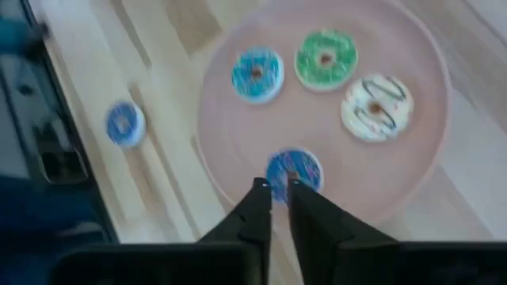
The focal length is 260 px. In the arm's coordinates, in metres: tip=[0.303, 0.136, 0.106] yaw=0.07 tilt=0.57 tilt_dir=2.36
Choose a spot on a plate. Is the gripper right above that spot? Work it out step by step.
Plate: pixel (377, 172)
Where the gripper would land: (317, 175)
Error right in the image: about 0.043 m
Error up in the image: about 0.003 m
Image right, in the arm's axes = (cos(yaw), sin(yaw)) = (cos(0.07), sin(0.07)) = (0.998, 0.070)
Image up, in the arm's axes = (-sin(yaw), cos(yaw)) = (-0.070, 0.998)
Move = error right * image right + error up * image up = 0.043 * (0.998, 0.070) + 0.003 * (-0.070, 0.998) = (0.043, 0.006) m
Target = tip + move = (0.303, 0.136) + (0.043, 0.006) = (0.346, 0.142) m
Distance to move = sqrt(0.043^2 + 0.006^2) = 0.043 m
Lined up (within 0.02 m)? 0.043 >= 0.02, so no
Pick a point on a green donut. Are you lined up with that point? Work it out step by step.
Green donut: pixel (326, 58)
Where the gripper would land: (317, 175)
Error right in the image: about 0.008 m
Error up in the image: about 0.092 m
Image right, in the arm's axes = (cos(yaw), sin(yaw)) = (cos(0.07), sin(0.07)) = (0.998, 0.070)
Image up, in the arm's axes = (-sin(yaw), cos(yaw)) = (-0.070, 0.998)
Move = error right * image right + error up * image up = 0.008 * (0.998, 0.070) + 0.092 * (-0.070, 0.998) = (0.002, 0.092) m
Target = tip + move = (0.303, 0.136) + (0.002, 0.092) = (0.305, 0.228) m
Distance to move = sqrt(0.002^2 + 0.092^2) = 0.092 m
Lined up (within 0.02 m)? 0.092 >= 0.02, so no
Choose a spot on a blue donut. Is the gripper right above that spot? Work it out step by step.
Blue donut: pixel (257, 70)
Where the gripper would land: (317, 175)
Error right in the image: about -0.049 m
Error up in the image: about 0.089 m
Image right, in the arm's axes = (cos(yaw), sin(yaw)) = (cos(0.07), sin(0.07)) = (0.998, 0.070)
Image up, in the arm's axes = (-sin(yaw), cos(yaw)) = (-0.070, 0.998)
Move = error right * image right + error up * image up = -0.049 * (0.998, 0.070) + 0.089 * (-0.070, 0.998) = (-0.055, 0.085) m
Target = tip + move = (0.303, 0.136) + (-0.055, 0.085) = (0.248, 0.221) m
Distance to move = sqrt((-0.055)^2 + 0.085^2) = 0.101 m
Lined up (within 0.02 m)? 0.101 >= 0.02, so no
